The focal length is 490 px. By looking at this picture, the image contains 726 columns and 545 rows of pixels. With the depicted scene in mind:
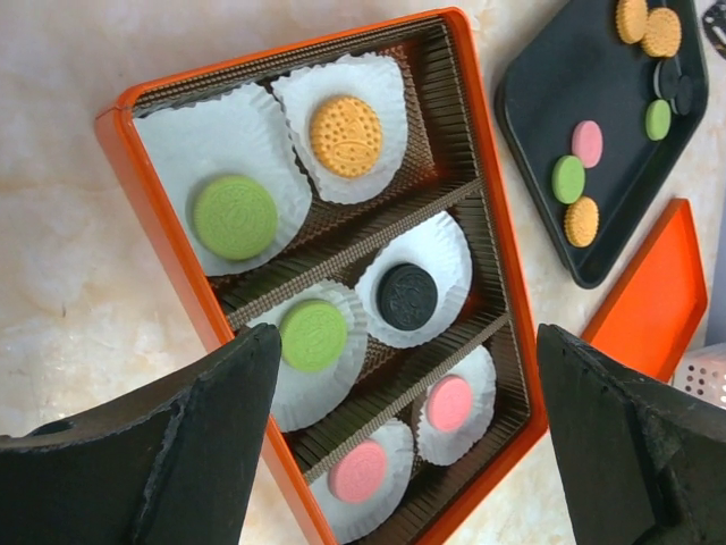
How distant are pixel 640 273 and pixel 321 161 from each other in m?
0.454

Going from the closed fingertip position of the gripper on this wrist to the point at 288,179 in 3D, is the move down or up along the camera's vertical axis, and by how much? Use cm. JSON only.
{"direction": "up", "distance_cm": 7.2}

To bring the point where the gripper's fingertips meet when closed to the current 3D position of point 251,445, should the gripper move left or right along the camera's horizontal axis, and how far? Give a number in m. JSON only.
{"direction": "left", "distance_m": 0.041}

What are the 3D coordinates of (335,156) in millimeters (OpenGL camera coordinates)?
(-16, 69, -292)

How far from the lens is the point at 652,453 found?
75mm

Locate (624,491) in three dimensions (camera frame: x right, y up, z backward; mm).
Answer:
(48, -40, -85)

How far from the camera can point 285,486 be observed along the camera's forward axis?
0.925ft

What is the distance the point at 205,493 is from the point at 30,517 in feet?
0.145

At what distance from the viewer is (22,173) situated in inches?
8.80

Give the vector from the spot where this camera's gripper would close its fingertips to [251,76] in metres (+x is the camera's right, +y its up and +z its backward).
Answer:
(-0.065, 0.110, -0.084)

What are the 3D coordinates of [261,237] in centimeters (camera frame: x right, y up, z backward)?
(-5.5, 1.9, -27.3)

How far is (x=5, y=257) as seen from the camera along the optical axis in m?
0.224

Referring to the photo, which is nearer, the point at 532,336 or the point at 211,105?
the point at 211,105

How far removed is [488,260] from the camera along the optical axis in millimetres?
350

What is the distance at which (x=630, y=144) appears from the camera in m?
0.513

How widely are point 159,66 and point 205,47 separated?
0.026 m

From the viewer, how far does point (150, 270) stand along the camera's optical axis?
258 mm

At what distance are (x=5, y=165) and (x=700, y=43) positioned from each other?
665mm

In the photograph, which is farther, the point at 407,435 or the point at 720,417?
the point at 407,435

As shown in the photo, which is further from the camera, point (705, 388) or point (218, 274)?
point (705, 388)

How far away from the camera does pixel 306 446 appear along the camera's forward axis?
0.293 m

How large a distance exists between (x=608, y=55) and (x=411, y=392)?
395 mm

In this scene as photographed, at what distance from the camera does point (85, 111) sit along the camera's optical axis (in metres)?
0.233

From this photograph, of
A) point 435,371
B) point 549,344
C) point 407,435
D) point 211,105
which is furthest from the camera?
point 407,435

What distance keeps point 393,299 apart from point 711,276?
0.647 m

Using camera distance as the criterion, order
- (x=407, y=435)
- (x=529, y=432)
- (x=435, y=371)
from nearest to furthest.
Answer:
(x=435, y=371) → (x=407, y=435) → (x=529, y=432)

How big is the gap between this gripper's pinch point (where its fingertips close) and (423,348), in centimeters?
20.2
